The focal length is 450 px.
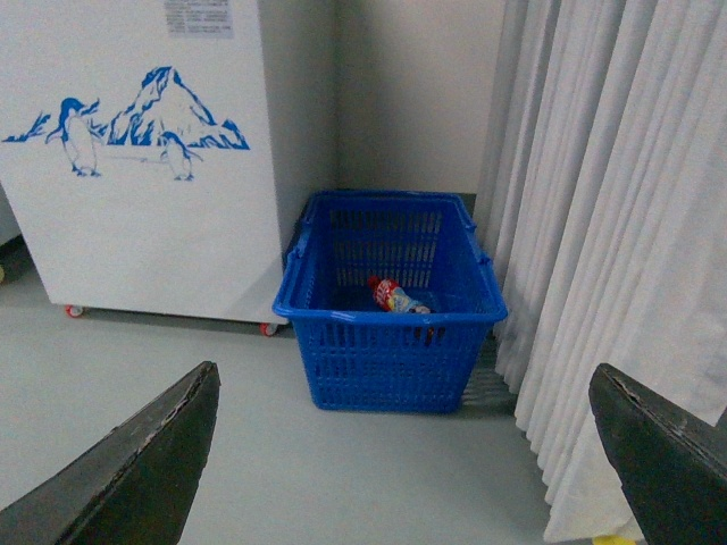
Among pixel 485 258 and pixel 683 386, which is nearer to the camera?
pixel 683 386

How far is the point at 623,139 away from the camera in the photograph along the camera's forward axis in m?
0.449

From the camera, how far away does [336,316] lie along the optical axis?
0.679m

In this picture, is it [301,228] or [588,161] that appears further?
[301,228]

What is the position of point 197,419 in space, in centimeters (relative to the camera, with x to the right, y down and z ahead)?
(-3.3, 2.8, 8.8)

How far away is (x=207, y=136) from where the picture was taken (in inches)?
28.71

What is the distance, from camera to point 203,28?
64.4 centimetres

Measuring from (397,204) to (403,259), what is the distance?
13.5 cm

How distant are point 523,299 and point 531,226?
0.421 ft

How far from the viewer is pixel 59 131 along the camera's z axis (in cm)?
74.5

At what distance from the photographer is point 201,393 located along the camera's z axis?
0.090 m

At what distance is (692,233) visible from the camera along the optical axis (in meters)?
0.371

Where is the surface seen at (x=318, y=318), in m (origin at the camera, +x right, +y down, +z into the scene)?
(-0.068, 0.060, 0.674)

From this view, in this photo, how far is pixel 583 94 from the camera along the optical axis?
21.04 inches

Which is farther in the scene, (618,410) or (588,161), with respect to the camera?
(588,161)

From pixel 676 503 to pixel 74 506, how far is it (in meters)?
0.095

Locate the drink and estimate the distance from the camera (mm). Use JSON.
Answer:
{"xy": [394, 299], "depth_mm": 983}

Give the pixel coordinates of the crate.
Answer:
(387, 351)

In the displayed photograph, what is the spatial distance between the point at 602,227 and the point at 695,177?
137mm
